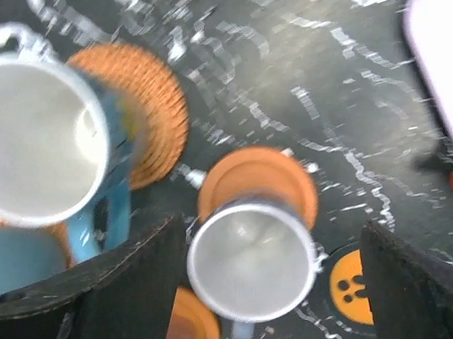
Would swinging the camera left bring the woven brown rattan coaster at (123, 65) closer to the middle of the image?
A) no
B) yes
B)
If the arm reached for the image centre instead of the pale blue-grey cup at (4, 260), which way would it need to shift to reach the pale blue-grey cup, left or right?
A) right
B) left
B)
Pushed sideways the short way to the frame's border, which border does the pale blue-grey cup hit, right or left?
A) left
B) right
A)
